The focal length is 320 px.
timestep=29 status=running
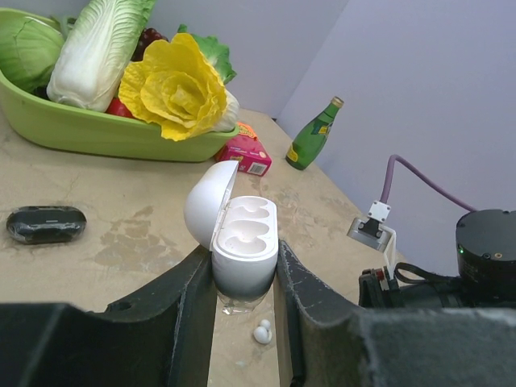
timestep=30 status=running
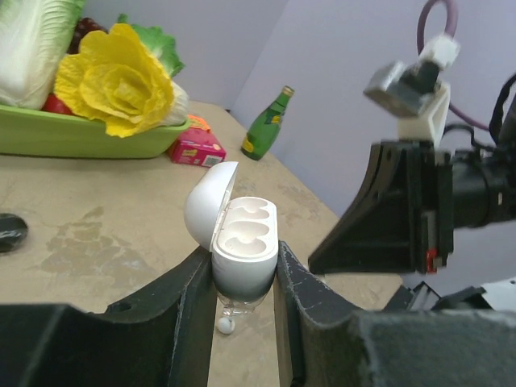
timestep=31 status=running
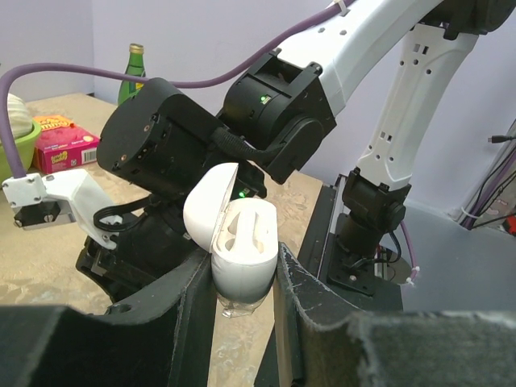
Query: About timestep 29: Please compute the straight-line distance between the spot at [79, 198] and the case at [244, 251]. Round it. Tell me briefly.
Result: The distance is about 34 cm.
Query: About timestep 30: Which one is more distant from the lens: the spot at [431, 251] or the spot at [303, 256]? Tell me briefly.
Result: the spot at [303, 256]
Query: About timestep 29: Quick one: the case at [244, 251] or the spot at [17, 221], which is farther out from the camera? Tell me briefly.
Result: That's the spot at [17, 221].
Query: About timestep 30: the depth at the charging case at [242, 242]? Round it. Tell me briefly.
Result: Somewhere near 11 cm.
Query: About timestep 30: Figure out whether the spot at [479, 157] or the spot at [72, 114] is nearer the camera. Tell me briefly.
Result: The spot at [479, 157], it seems.
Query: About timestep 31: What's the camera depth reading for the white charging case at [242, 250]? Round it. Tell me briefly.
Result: The camera is 11 cm from the white charging case at [242, 250].
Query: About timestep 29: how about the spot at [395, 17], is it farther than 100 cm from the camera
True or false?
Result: False
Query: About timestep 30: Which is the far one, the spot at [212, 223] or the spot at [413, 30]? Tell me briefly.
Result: Probably the spot at [413, 30].
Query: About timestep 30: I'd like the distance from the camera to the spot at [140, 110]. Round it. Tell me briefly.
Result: It's 41 cm away.
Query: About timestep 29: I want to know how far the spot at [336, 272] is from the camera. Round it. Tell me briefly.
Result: 53 cm or so.
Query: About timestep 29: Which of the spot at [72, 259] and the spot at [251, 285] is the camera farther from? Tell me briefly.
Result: The spot at [72, 259] is further away.
